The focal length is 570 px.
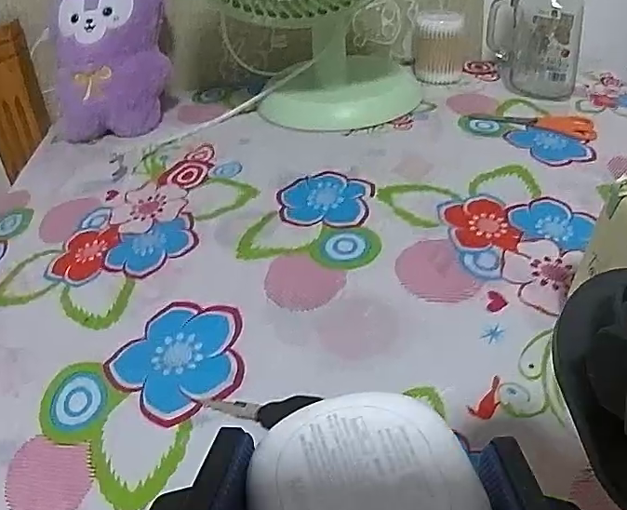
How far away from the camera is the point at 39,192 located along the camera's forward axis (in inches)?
20.33

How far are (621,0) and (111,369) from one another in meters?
0.739

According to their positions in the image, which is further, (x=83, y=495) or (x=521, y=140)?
(x=521, y=140)

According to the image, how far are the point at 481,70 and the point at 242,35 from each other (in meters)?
0.288

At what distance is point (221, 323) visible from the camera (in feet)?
1.131

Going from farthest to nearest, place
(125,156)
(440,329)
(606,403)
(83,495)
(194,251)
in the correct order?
(125,156) → (194,251) → (440,329) → (83,495) → (606,403)

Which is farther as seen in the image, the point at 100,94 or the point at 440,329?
the point at 100,94

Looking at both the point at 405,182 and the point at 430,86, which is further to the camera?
the point at 430,86

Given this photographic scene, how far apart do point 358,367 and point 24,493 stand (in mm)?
197

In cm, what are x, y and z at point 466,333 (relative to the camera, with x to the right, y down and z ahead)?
(8.7, 4.5, 31.7)

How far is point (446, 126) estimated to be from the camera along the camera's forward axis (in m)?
0.529

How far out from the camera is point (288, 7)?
45.2 centimetres

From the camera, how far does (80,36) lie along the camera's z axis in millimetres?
536

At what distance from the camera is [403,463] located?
0.099 m

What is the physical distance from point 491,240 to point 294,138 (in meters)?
0.230

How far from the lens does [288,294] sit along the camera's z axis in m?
0.358

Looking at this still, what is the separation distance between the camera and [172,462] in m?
0.270

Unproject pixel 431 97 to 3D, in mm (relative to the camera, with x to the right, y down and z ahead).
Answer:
(123, -169, 586)

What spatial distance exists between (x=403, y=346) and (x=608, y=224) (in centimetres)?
13.1

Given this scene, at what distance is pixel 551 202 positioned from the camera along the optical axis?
16.29 inches

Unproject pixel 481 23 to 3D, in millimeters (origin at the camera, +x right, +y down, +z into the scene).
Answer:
(204, -293, 654)

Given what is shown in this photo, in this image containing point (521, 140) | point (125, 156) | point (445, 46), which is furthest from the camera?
point (445, 46)

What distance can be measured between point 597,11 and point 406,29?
0.865 feet
